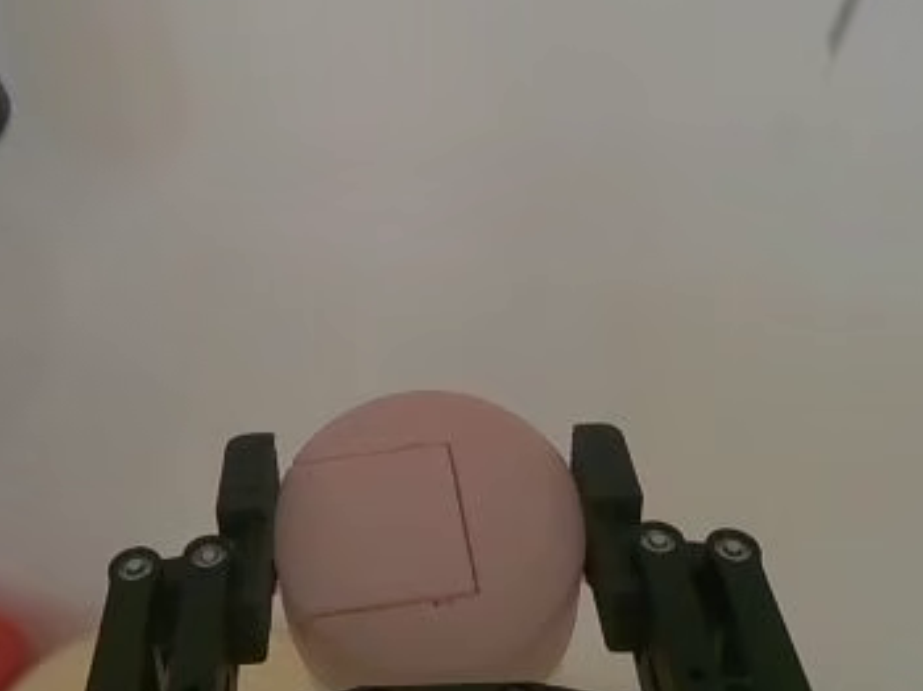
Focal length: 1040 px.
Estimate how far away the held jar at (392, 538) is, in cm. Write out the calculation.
Real size: about 4.6 cm
Endpoints: (279, 543), (585, 531)
Size in the image = sqrt((585 - 279)^2 + (543 - 531)^2) = 306 px
Distance from the camera = focal length * real size / size in the image = 1040 * 4.6 / 306 = 15.6 cm
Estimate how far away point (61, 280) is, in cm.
34.5
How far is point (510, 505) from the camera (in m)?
0.156
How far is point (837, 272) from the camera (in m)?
0.266
